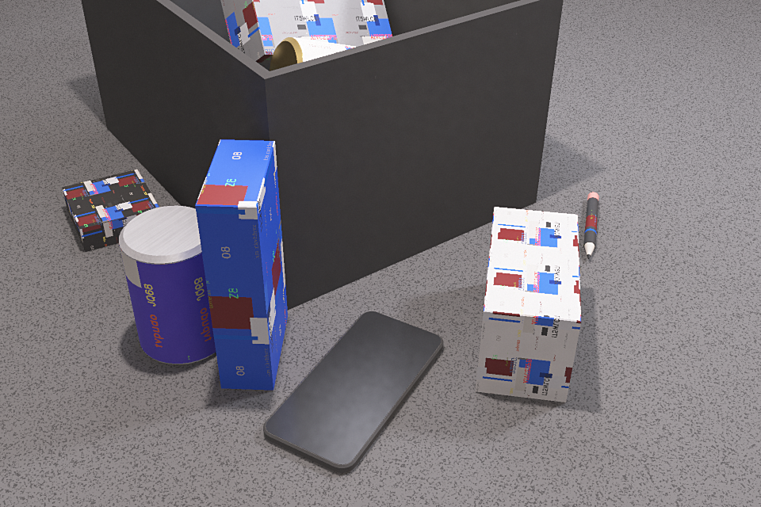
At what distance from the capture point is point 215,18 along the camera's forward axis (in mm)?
1027

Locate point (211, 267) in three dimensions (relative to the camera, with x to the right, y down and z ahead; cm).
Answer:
(-11.9, 1.0, 61.9)

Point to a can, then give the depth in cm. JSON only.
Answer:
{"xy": [168, 284], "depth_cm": 65.9}

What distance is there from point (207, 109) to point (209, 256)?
7.22 inches

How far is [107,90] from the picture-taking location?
0.970 meters

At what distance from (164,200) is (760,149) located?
659mm

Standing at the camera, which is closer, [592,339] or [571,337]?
[571,337]

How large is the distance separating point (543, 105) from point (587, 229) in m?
0.126

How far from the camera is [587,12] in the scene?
1.320 m

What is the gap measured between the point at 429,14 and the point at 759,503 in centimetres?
57.1

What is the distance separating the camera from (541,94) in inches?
32.49

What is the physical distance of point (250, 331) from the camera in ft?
2.145

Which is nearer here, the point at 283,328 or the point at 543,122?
the point at 283,328

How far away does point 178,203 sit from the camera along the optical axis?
90.0 cm

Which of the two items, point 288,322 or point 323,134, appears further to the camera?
point 288,322

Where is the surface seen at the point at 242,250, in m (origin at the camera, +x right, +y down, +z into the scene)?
(-0.095, -0.002, 0.609)

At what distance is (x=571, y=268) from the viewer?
682 millimetres

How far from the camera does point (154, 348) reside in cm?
70.3
